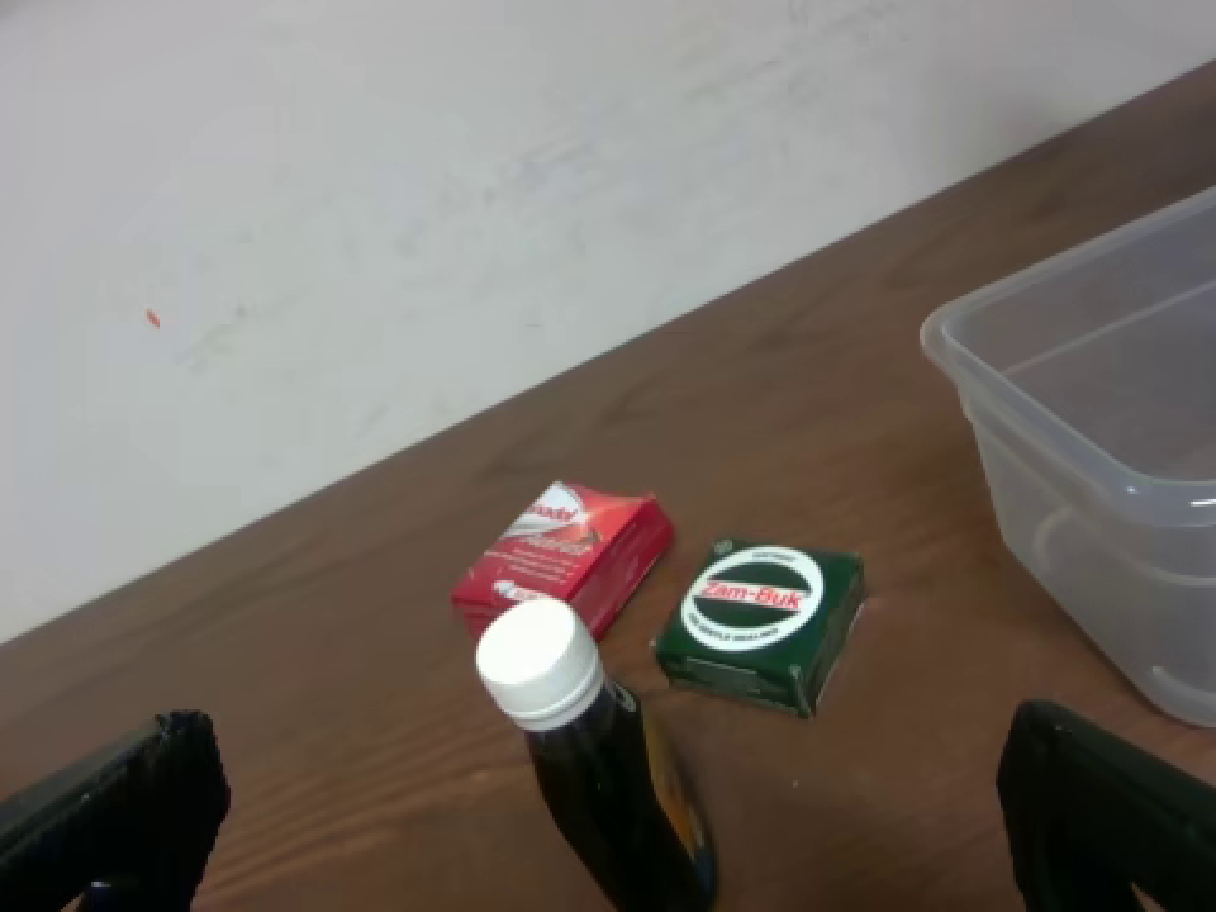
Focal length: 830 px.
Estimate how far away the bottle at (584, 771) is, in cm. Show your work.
Real size ≈ 3.6 cm
Opposite edges: (542, 794), (656, 733)
Size in pixels = √((656 - 542)² + (794 - 733)²) = 129 px
Depth = focal length · real size / size in pixels = 830 · 3.6 / 129 = 23.2 cm
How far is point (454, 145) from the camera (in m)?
0.563
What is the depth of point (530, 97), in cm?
55.6
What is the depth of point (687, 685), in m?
0.329
